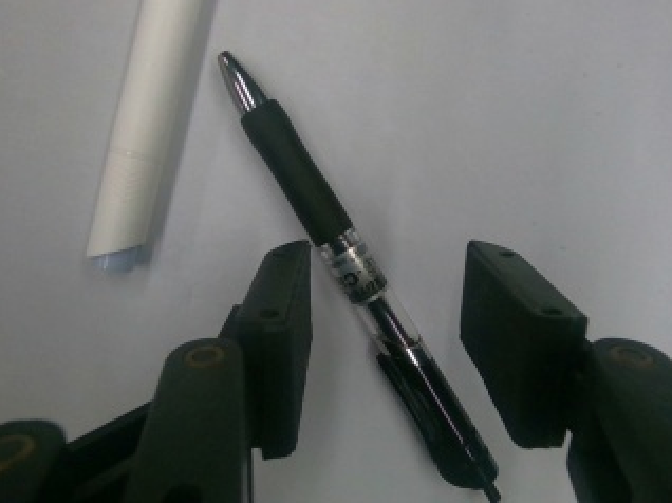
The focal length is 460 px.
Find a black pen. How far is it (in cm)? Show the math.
Location: (457, 449)
Edges: (342, 286), (377, 266)
Apparent size = √((377 − 342)² + (286 − 266)²) = 40 px
Physical size ≈ 1.1 cm
Distance from the camera = focal length × physical size ÷ apparent size = 460 × 1.1 ÷ 40 = 12.7 cm
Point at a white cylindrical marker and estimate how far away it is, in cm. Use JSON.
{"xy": [155, 83], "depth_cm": 11.2}
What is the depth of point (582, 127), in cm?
14.1
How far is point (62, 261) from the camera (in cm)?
12.0
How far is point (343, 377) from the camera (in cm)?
13.7
